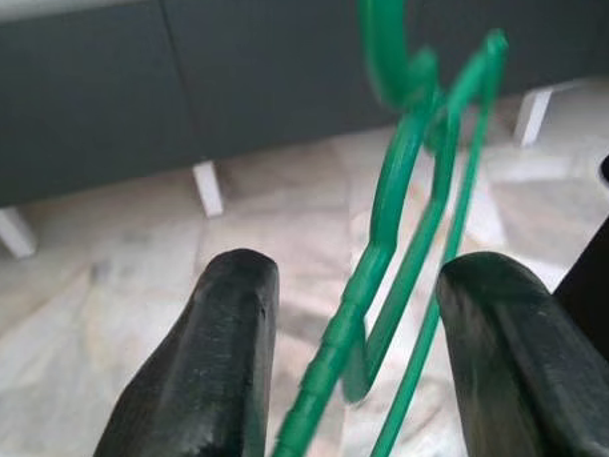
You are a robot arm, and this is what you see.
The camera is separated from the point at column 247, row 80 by 33.3 in.
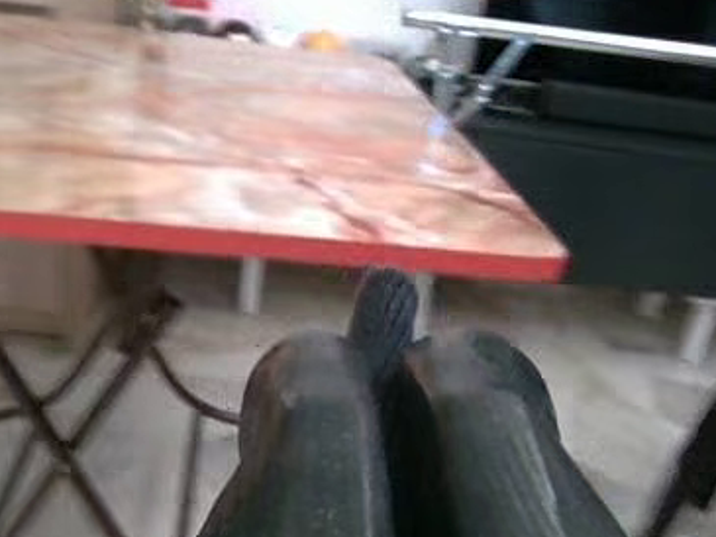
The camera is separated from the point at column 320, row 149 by 28.2 in.
